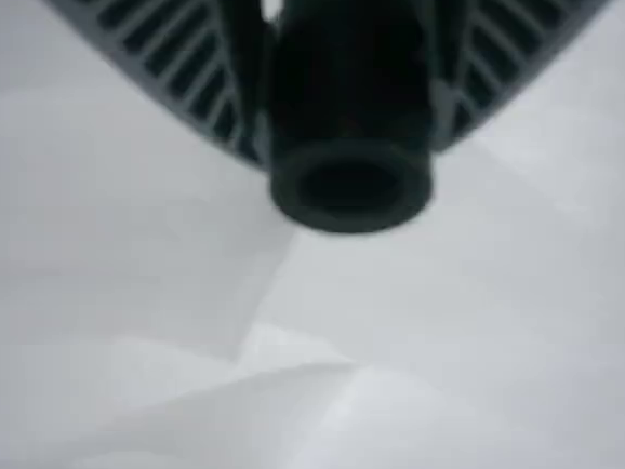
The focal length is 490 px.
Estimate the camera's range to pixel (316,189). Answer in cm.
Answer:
9.2 cm
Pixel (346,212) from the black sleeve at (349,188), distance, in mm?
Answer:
5 mm
